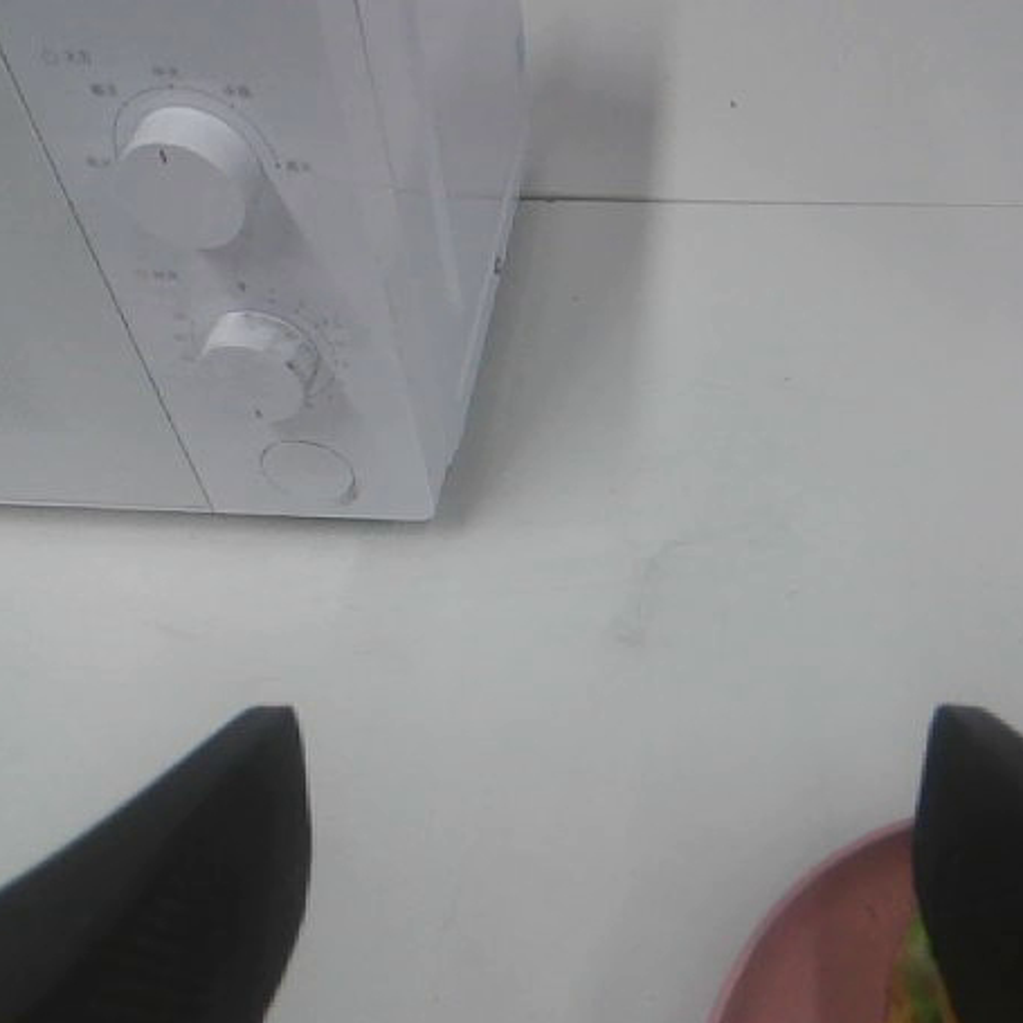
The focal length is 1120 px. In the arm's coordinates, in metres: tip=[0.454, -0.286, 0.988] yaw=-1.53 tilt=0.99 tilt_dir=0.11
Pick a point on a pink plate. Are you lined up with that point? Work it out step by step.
Pink plate: pixel (797, 979)
Spot straight below the gripper: below the picture
Gap right in the picture ≈ 0.042 m
Gap up in the picture ≈ 0.036 m
Picture right, in the arm's axes = (cos(yaw), sin(yaw)) = (cos(-1.53), sin(-1.53)) = (0.041, -0.999)
Picture up, in the arm's axes = (-sin(yaw), cos(yaw)) = (0.999, 0.041)
Move = gap right × picture right + gap up × picture up = 0.042 × (0.041, -0.999) + 0.036 × (0.999, 0.041) = (0.038, -0.040) m
New position = tip + move = (0.454, -0.286) + (0.038, -0.040) = (0.492, -0.326) m
Length of the move = √(0.038² + (-0.040)²) = 0.055 m
Lined up (within 0.02 m)? 0.055 ≥ 0.02, so no
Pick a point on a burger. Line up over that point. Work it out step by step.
Burger: pixel (927, 1006)
Spot straight below the gripper: below the picture
Gap right in the picture ≈ 0.069 m
Gap up in the picture ≈ 0.019 m
Picture right, in the arm's axes = (cos(yaw), sin(yaw)) = (cos(-1.53), sin(-1.53)) = (0.041, -0.999)
Picture up, in the arm's axes = (-sin(yaw), cos(yaw)) = (0.999, 0.041)
Move = gap right × picture right + gap up × picture up = 0.069 × (0.041, -0.999) + 0.019 × (0.999, 0.041) = (0.022, -0.068) m
New position = tip + move = (0.454, -0.286) + (0.022, -0.068) = (0.476, -0.354) m
Length of the move = √(0.022² + (-0.068)²) = 0.071 m
Lined up before moving (within 0.02 m)? 0.071 ≥ 0.02, so no
